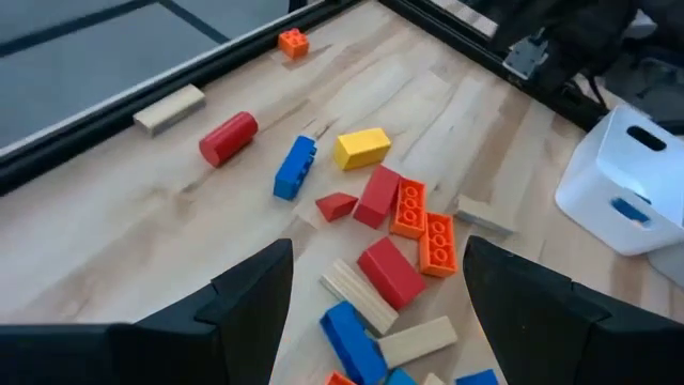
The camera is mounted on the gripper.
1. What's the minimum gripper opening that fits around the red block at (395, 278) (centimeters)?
3.9 centimeters
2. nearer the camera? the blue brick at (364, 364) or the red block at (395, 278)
the blue brick
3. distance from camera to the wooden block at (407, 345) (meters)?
0.299 meters
